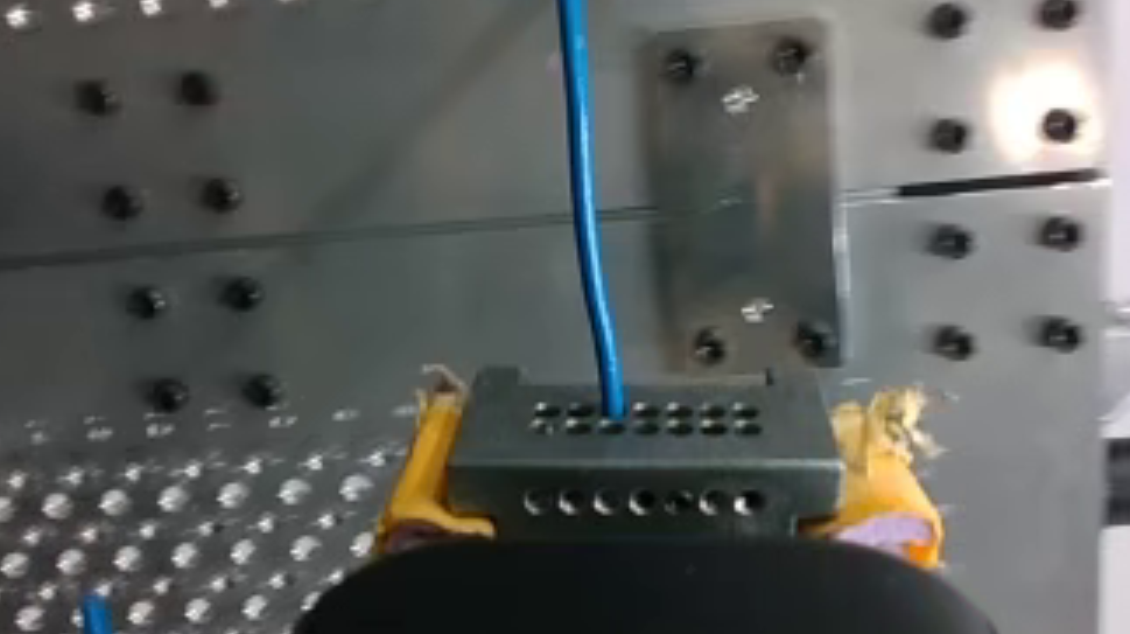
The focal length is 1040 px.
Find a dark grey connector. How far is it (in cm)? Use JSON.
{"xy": [638, 481], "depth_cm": 11.4}
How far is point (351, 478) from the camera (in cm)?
33.7
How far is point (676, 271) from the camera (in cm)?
31.0
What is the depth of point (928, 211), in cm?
30.5
